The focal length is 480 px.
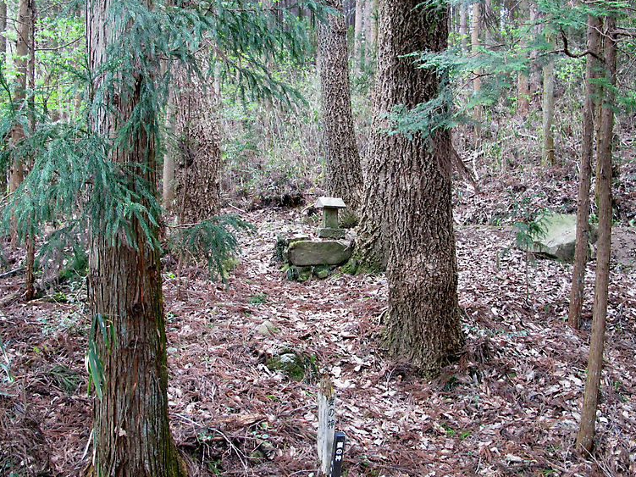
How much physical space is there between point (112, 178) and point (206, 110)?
19.0 ft

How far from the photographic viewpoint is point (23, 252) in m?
8.08

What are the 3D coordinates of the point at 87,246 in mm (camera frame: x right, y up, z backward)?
(-1424, -46, -2977)

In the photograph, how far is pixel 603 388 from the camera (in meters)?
5.27

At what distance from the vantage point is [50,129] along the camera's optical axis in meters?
2.35

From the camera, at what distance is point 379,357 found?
575cm

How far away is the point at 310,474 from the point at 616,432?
10.0 ft

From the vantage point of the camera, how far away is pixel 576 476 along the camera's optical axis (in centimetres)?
416

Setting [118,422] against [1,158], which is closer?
[1,158]

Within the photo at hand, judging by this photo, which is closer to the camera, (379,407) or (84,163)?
(84,163)

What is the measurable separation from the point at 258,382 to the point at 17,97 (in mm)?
5801

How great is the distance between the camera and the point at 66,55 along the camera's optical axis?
263 inches

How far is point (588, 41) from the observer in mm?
4928

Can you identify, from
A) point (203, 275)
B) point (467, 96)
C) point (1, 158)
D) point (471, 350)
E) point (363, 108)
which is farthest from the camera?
point (363, 108)

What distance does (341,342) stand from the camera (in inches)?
236

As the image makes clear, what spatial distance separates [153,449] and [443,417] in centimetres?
295

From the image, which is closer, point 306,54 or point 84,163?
point 84,163

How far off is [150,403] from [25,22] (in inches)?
266

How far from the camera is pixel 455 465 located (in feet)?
14.1

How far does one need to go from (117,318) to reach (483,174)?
11338 mm

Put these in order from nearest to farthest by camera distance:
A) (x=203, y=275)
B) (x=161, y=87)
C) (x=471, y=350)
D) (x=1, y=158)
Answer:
(x=1, y=158)
(x=161, y=87)
(x=471, y=350)
(x=203, y=275)

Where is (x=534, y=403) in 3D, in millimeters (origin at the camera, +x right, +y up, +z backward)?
(2289, -1742, -5088)

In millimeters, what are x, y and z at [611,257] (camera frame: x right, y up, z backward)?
(4950, -326, -8092)
